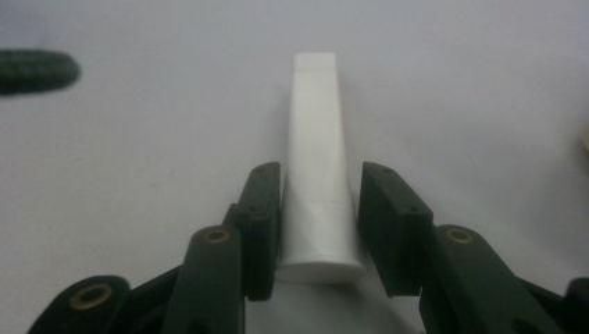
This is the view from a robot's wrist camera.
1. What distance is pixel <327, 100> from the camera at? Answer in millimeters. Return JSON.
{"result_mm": 112}
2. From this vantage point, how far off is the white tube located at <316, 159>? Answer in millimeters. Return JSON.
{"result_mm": 98}
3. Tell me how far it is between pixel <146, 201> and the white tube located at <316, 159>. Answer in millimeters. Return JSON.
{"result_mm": 72}
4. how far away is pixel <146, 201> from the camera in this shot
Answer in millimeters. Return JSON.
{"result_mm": 121}
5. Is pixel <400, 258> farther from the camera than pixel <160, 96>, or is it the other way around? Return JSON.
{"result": "pixel <160, 96>"}
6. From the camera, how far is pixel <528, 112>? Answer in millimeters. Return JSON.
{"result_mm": 130}
